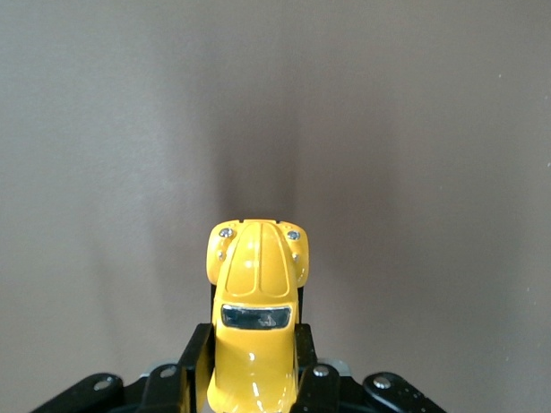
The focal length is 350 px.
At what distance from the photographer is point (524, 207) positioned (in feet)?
0.770

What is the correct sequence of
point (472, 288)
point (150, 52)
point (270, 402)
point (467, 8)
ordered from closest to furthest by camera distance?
point (270, 402)
point (150, 52)
point (467, 8)
point (472, 288)

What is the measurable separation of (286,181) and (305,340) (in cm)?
9.7

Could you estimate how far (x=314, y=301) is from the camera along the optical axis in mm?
222

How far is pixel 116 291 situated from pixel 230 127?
0.117 metres

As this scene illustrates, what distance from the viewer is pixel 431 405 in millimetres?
97

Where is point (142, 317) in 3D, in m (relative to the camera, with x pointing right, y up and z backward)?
(-0.080, -0.067, -0.207)

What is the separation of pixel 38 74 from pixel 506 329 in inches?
13.25

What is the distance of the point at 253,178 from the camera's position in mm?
205

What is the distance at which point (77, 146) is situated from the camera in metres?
0.188

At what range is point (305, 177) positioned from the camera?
0.687ft

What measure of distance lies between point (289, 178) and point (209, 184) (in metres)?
0.048

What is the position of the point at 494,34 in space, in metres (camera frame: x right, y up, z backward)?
(0.135, 0.106, -0.214)

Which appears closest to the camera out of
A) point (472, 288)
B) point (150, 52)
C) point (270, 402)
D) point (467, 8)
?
point (270, 402)

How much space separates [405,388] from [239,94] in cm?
16.2

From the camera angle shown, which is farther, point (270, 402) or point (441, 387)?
point (441, 387)

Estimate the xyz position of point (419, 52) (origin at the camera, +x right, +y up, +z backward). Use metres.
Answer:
(0.087, 0.093, -0.208)

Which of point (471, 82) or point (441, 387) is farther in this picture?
point (441, 387)

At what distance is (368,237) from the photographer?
0.221 meters

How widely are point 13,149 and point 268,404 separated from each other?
18.2cm

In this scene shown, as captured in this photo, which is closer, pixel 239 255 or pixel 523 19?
pixel 239 255

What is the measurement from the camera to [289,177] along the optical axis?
8.19 inches

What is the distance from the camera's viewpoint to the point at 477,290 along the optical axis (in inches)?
9.41
